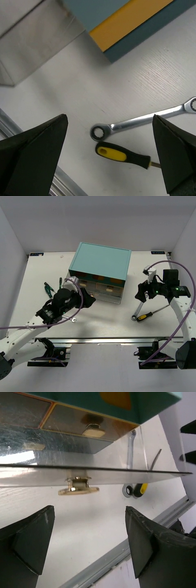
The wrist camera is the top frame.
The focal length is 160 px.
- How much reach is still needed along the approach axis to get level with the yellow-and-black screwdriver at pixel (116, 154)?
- 2.9 cm
